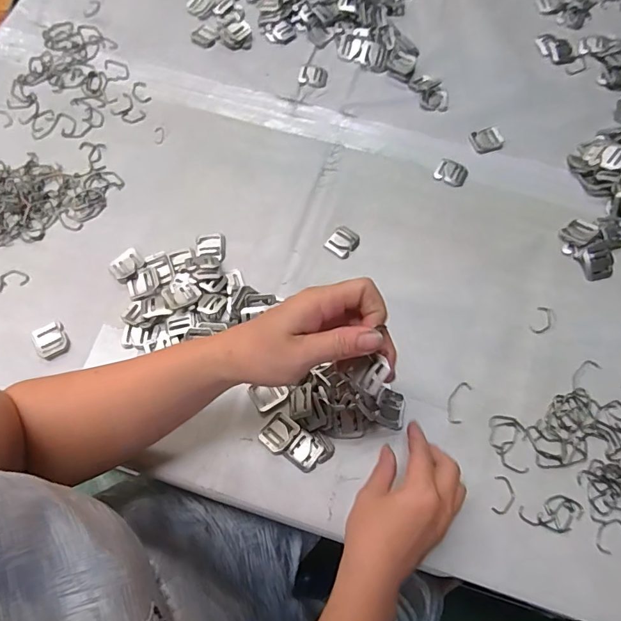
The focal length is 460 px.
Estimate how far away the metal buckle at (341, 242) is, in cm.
49.8
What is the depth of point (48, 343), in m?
0.459
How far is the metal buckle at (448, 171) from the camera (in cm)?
53.3
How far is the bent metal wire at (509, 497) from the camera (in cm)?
40.7
